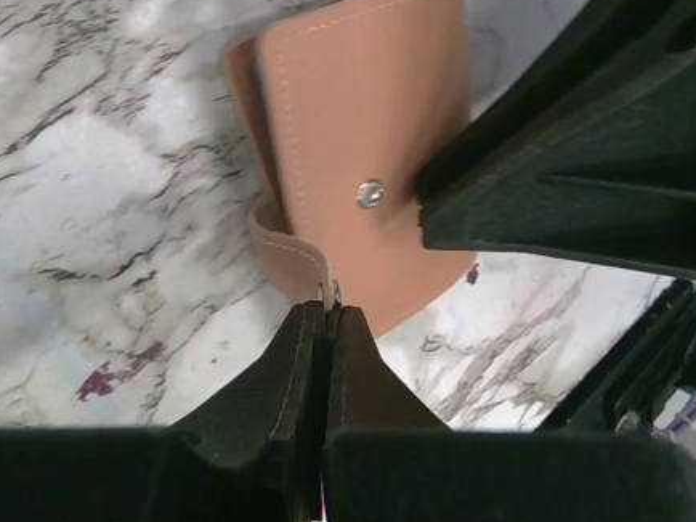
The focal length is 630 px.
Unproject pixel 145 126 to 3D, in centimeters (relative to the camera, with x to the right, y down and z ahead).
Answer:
(-4.9, -3.3, 15.1)

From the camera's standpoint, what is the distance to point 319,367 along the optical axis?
104 mm

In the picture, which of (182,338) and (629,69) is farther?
(182,338)

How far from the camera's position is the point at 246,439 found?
7.2cm

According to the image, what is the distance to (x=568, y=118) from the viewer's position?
149mm

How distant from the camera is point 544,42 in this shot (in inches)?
9.15

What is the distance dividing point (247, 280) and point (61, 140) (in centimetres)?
6.8

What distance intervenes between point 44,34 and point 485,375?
0.768 feet

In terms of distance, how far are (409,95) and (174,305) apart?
8.7cm

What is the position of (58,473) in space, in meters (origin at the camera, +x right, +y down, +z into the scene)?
(-0.015, 0.011, 0.032)

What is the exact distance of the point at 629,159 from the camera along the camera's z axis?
0.156 metres

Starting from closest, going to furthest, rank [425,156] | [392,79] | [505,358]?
[392,79] → [425,156] → [505,358]

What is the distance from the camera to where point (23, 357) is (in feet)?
0.507

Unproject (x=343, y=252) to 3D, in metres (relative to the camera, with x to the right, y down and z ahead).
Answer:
(-0.001, -0.002, 0.177)

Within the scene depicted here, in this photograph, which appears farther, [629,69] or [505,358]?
[505,358]

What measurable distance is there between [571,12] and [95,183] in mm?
187

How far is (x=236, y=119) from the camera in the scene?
0.166m

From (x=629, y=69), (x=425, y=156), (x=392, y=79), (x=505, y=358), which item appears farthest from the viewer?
(x=505, y=358)

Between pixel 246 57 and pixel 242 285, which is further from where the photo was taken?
pixel 242 285

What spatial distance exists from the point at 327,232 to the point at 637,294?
27.6 centimetres

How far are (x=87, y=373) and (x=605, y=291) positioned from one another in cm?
27.9

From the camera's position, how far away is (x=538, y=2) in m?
0.222

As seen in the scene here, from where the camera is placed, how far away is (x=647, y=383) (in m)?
0.422
